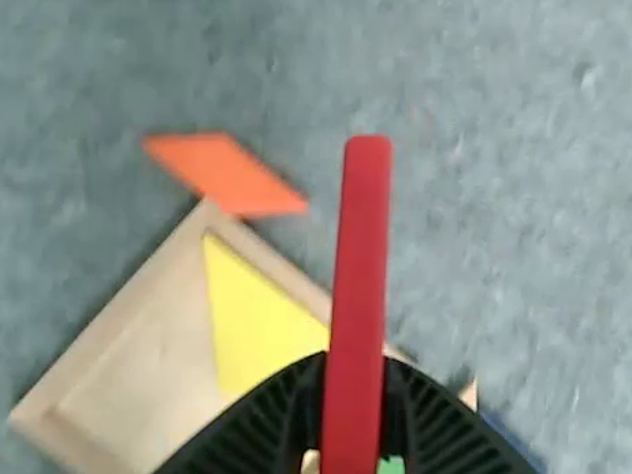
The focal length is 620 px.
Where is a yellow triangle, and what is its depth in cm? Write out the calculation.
Location: (263, 331)
Edge pixels: (210, 317), (303, 307)
Span in pixels = √((303 − 210)² + (317 − 307)²) = 94 px
Actual span ≈ 3.8 cm
Depth = focal length × actual span ÷ span in pixels = 620 × 3.8 ÷ 94 = 25.1 cm
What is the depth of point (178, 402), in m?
0.262
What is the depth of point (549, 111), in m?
0.287
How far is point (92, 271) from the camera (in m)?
0.264
